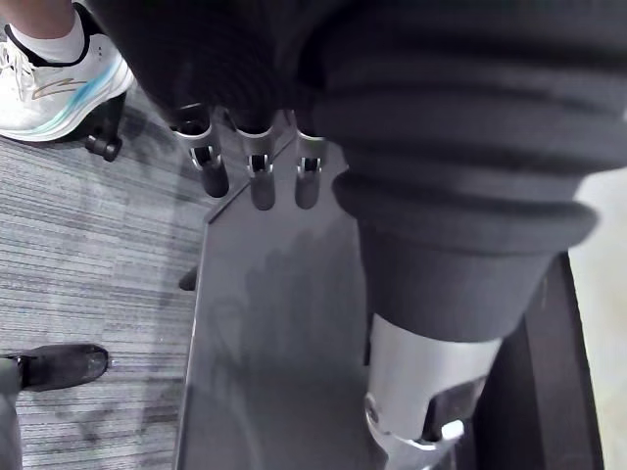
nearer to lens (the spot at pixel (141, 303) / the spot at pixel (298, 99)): The spot at pixel (298, 99).
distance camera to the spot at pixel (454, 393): 6.5 cm.
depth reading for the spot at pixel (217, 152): 14.8 cm.
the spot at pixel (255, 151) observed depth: 15.2 cm.
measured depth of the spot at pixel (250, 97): 7.0 cm.
